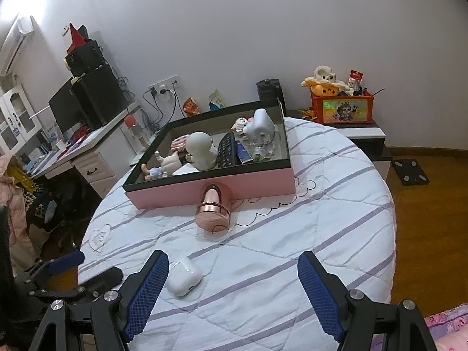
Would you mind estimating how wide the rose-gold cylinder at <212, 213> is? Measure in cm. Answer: About 4.2 cm.
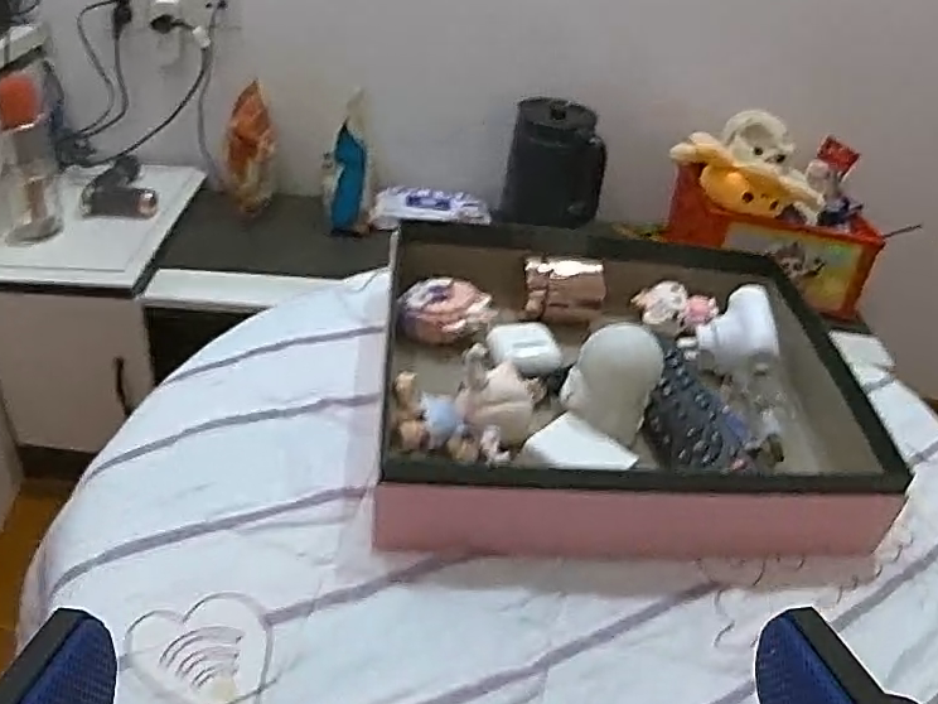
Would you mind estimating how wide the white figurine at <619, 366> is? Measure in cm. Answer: About 4.6 cm.
